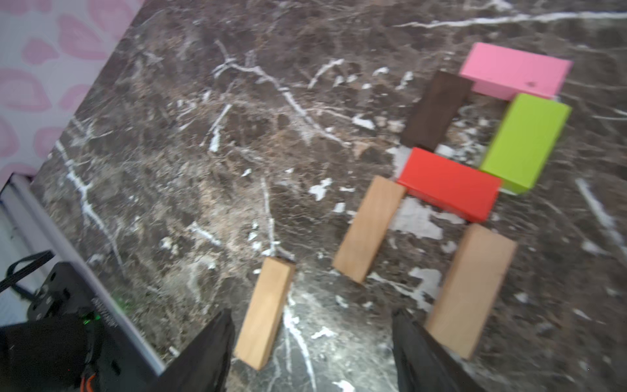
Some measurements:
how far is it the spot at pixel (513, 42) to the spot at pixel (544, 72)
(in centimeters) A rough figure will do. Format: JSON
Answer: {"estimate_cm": 4}
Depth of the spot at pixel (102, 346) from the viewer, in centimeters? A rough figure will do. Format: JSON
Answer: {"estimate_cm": 22}
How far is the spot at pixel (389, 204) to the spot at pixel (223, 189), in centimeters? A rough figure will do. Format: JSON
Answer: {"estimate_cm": 16}
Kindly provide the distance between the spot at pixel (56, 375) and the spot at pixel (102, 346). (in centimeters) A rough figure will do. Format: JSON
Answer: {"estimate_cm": 3}
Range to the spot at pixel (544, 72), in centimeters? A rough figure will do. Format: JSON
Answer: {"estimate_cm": 15}
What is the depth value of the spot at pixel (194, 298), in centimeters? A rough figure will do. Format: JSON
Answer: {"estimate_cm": 21}
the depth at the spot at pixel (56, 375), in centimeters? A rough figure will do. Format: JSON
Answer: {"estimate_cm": 20}
